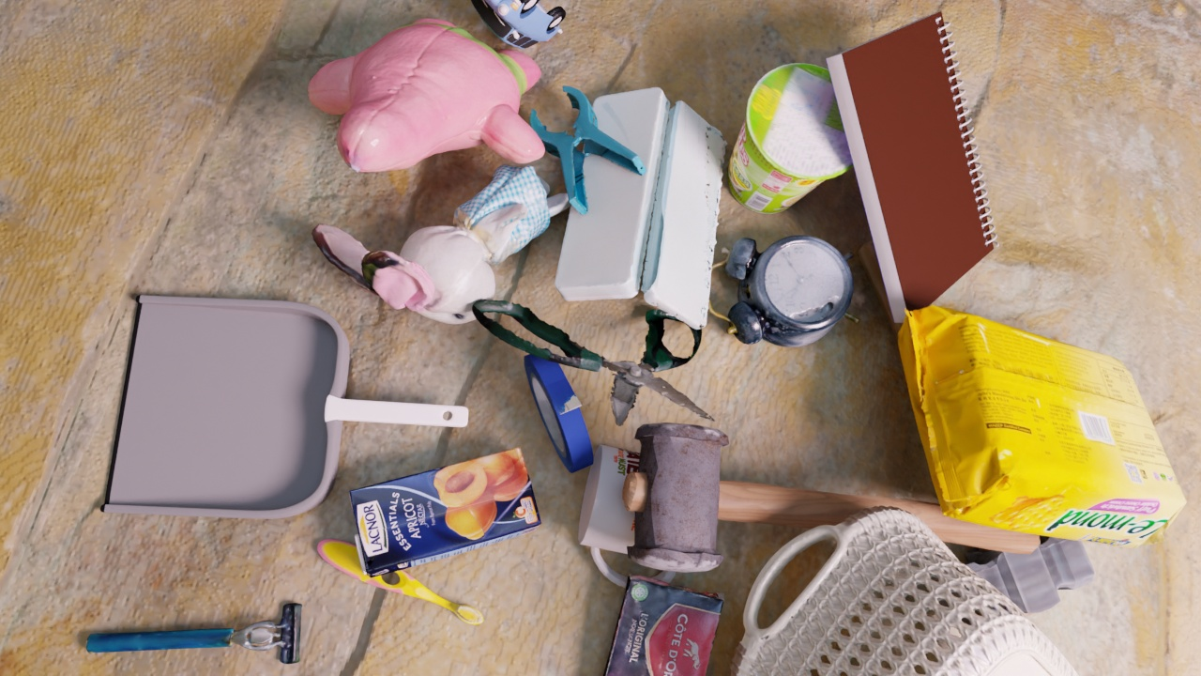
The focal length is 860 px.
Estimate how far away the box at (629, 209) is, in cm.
70.4
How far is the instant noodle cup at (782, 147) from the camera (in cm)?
71.1
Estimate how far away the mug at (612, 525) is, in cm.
65.0
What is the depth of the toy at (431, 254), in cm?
67.8
